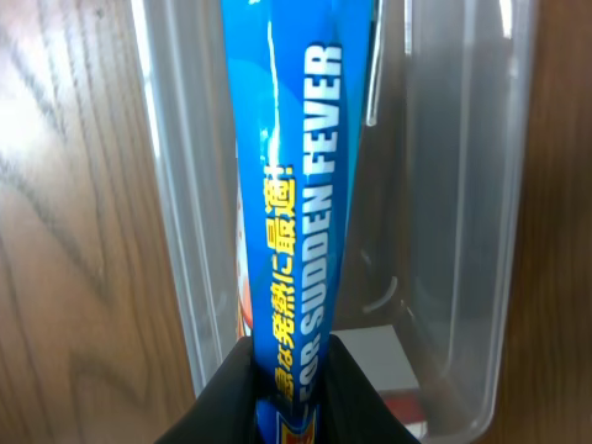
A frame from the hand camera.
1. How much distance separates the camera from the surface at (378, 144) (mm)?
about 243 mm
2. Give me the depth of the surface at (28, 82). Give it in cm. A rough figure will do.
about 22 cm
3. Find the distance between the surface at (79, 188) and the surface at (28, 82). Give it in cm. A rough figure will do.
about 6 cm
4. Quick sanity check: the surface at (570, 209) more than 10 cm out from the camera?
yes
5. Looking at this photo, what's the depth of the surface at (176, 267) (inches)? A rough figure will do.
about 10 in
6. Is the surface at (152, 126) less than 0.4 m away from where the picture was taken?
yes
